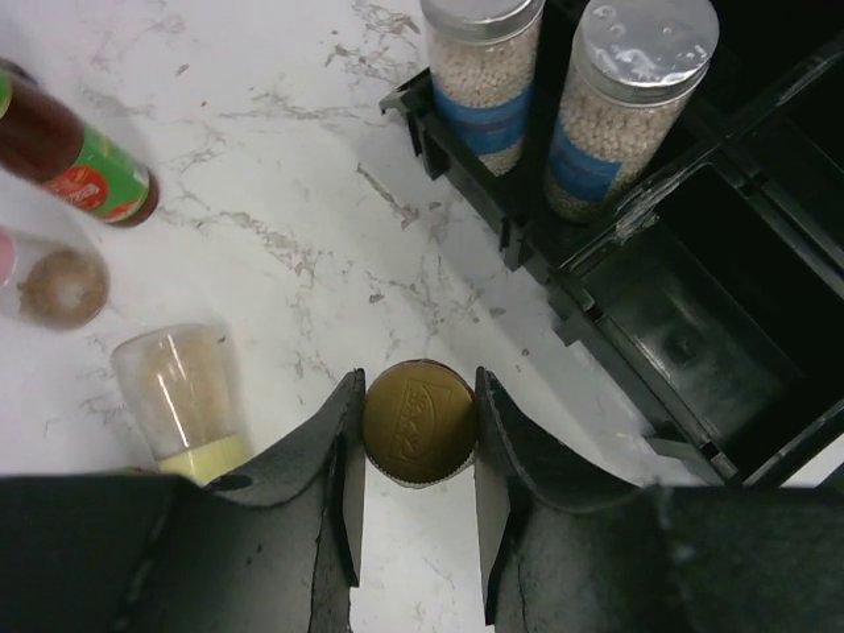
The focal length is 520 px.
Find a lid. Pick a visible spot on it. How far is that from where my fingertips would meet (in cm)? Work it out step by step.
Where the fingertips would meet: at (423, 383), depth ≈ 14.9 cm
Lid: at (467, 20), depth ≈ 22.9 cm
Ahead = object depth - fingertip depth = 22.9 - 14.9 = 8.0 cm
Right of the fingertips ≈ 1.9 cm
Down from the fingertips ≈ -15.2 cm
Total distance = √(ahead² + right² + down²) = √(8.0² + 1.9² + (-15.2)²) = 17.3 cm
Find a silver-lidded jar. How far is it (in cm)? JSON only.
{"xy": [640, 52], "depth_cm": 21.6}
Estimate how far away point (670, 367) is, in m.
0.342
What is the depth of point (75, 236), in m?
0.392
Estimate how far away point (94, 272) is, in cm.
36.8
